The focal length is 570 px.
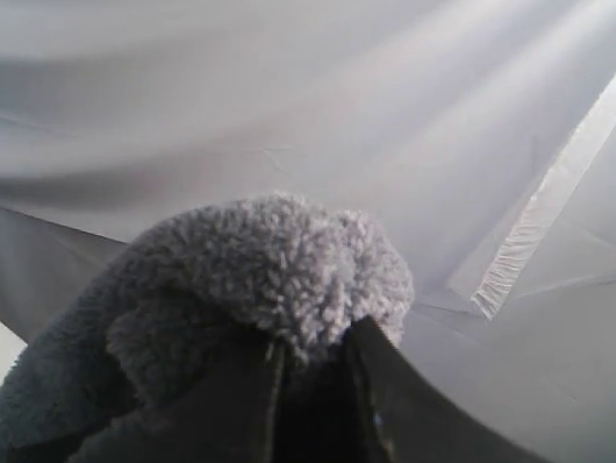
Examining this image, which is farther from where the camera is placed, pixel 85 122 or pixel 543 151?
pixel 85 122

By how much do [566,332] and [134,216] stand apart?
821mm

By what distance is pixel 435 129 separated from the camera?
91.0 centimetres

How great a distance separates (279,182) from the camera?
3.383 ft

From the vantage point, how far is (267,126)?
1014mm

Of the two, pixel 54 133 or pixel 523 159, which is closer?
pixel 523 159

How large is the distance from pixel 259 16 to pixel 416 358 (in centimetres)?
65.5

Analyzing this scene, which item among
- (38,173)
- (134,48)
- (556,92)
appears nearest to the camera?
(556,92)

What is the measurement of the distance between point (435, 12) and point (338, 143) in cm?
25.5

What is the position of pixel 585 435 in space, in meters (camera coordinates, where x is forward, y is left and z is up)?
(0.940, -0.444, -0.327)

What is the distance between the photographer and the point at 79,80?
1123 mm

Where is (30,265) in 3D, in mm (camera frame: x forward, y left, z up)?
(1307, 627, -77)

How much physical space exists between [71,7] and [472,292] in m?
0.92

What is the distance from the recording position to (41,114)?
1172 millimetres

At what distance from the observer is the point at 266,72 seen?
999mm

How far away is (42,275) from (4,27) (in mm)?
531

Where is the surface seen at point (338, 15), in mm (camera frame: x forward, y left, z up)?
(939, -51, 356)

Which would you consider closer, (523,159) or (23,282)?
(523,159)

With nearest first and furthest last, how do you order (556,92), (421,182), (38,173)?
(556,92) < (421,182) < (38,173)

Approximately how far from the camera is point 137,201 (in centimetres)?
114.7

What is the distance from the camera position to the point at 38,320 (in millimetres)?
1310

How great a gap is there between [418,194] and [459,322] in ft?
0.75

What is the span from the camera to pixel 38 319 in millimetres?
1311
